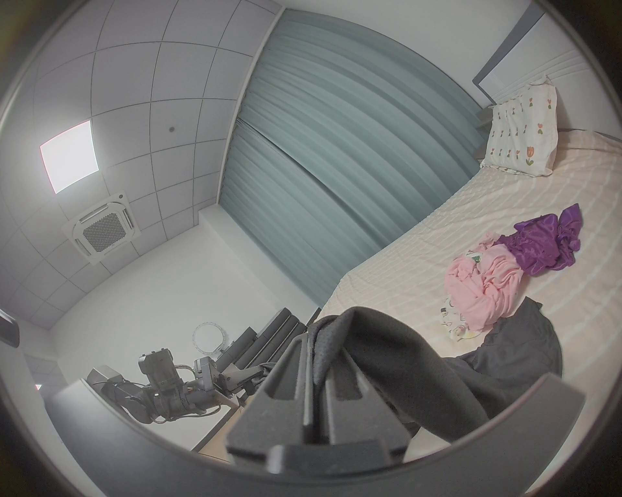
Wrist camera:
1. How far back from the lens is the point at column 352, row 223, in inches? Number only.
72.7
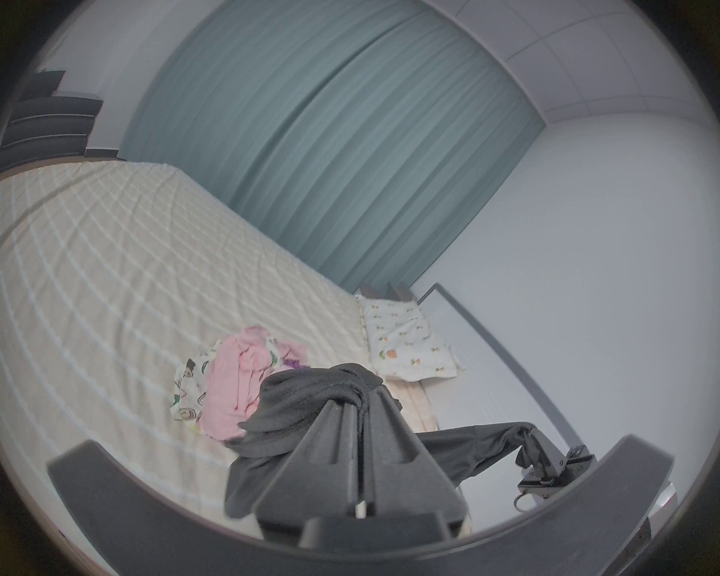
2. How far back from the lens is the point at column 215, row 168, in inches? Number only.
45.9
